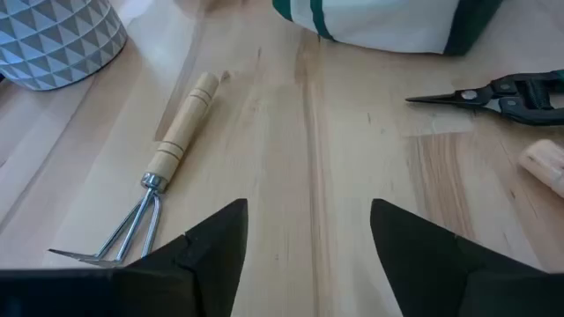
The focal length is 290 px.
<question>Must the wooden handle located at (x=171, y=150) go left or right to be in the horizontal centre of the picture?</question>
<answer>right</answer>
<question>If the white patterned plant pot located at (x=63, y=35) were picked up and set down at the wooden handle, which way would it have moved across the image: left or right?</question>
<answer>right</answer>
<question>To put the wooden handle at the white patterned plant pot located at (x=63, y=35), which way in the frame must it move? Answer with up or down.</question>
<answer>up</answer>
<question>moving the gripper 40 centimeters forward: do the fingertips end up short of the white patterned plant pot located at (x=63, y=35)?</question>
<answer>no</answer>
